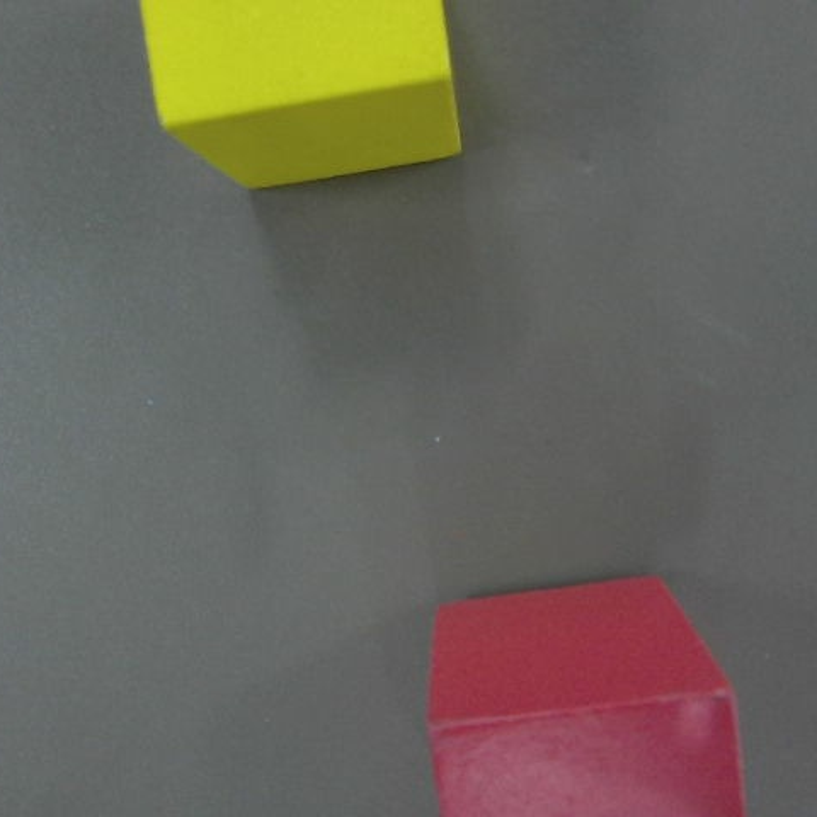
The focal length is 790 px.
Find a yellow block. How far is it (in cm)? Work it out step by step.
Location: (286, 92)
Opposite edges: (155, 93), (453, 93)
Size in pixels = 453 - 155 = 298 px
Actual size ≈ 4.8 cm
Depth = focal length · actual size / size in pixels = 790 · 4.8 / 298 = 12.7 cm
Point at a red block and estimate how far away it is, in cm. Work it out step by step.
Location: (584, 702)
Opposite edges: (431, 697), (732, 697)
Size in pixels = 732 - 431 = 301 px
Actual size ≈ 4.8 cm
Depth = focal length · actual size / size in pixels = 790 · 4.8 / 301 = 12.6 cm
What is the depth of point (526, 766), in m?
0.125
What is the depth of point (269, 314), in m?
0.181
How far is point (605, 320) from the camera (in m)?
0.175
